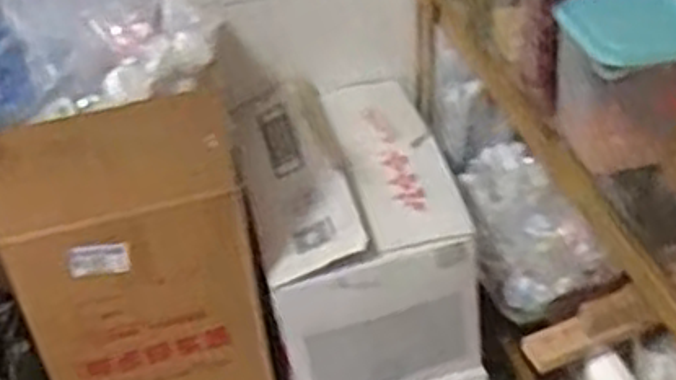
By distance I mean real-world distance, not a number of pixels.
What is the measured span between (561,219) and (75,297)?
25.07 inches

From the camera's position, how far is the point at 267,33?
1393 mm

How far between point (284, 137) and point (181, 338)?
0.305 metres

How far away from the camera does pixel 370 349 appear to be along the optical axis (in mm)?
1230

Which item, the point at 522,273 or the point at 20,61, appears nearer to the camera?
the point at 20,61

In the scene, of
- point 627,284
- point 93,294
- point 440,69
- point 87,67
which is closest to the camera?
point 87,67

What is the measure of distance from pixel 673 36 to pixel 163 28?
482 millimetres

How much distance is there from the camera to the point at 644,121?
1.008m

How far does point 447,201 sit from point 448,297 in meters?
0.120

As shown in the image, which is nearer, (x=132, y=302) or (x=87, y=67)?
(x=87, y=67)

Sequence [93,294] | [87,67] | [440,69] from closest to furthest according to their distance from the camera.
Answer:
[87,67], [93,294], [440,69]

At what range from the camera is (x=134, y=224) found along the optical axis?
1.047 meters

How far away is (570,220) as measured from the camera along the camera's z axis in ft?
4.370

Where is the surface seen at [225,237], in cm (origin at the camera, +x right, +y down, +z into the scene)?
(-12.0, 5.1, 108.3)

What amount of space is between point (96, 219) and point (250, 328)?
237mm

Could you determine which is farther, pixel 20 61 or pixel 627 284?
pixel 627 284

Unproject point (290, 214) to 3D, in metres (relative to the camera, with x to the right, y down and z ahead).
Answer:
(-0.056, 0.029, 1.201)

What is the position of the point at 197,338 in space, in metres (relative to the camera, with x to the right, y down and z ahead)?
(-0.160, 0.170, 1.157)

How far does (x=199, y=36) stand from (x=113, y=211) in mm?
199

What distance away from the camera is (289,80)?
4.558ft

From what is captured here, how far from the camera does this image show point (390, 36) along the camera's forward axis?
4.559ft

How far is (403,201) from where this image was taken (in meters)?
1.227

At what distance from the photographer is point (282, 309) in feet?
3.826
